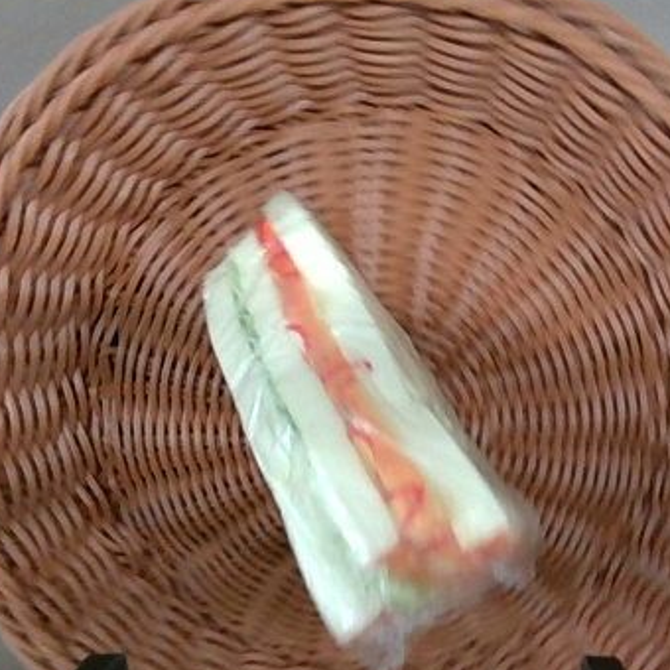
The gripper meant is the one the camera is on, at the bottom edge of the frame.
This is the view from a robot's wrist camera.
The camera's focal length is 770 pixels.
**Specify the displacement of the fingertips to the basket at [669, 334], resolved along the gripper's left-right, up-down and forward-back axes. Round it.**
Right 4 inches, up 3 inches, forward 5 inches.

**Hey, is the sandwich within 0.9 inches of your fingertips right now?**
No.

